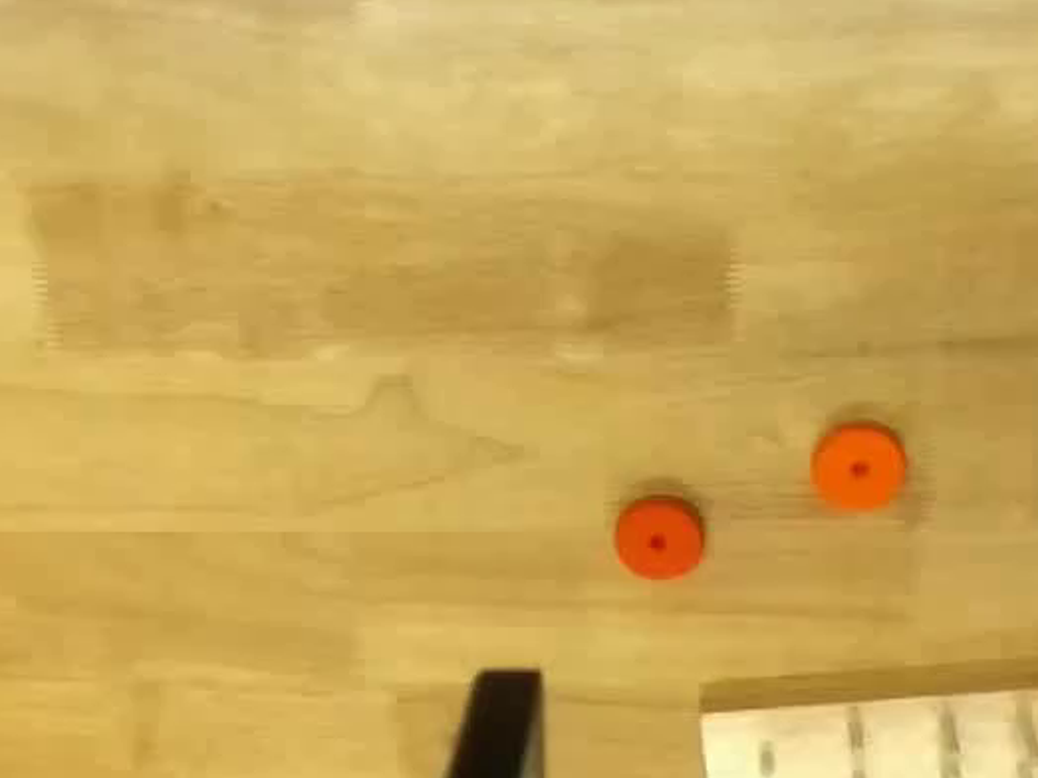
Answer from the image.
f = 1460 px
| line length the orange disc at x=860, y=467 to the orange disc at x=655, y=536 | 3.5 inches. |
